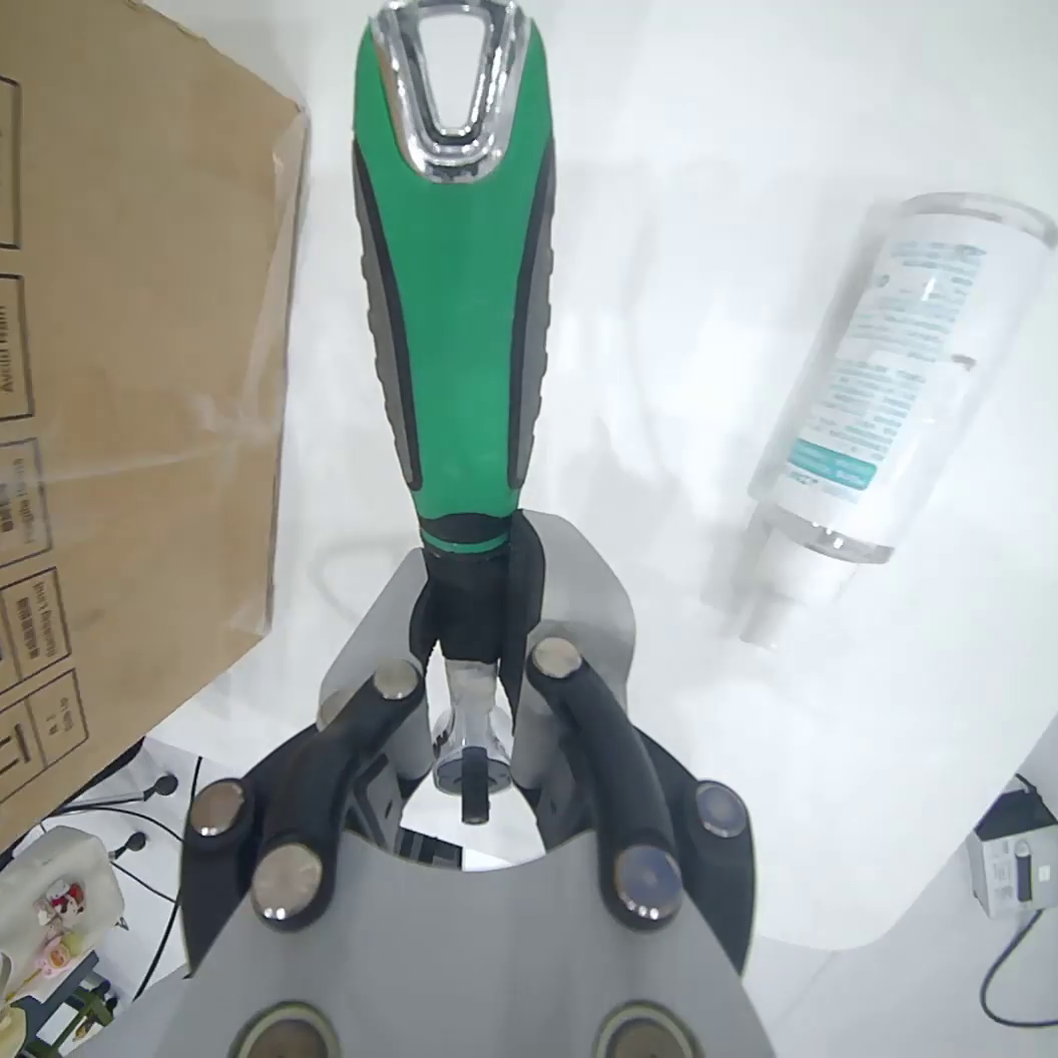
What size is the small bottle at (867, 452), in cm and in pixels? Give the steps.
Real size ≈ 14.1 cm
Edges: (773, 645), (994, 196)
Size in the image = sqrt((994 - 773)^2 + (645 - 196)^2) = 500 px
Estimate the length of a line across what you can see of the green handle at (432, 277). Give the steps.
Real size ≈ 2.6 cm
Edges: (366, 277), (548, 277)
Size in the image = 548 - 366 = 182 px
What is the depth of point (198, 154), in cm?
13.3
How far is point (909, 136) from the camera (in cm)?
13.0
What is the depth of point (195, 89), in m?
0.124
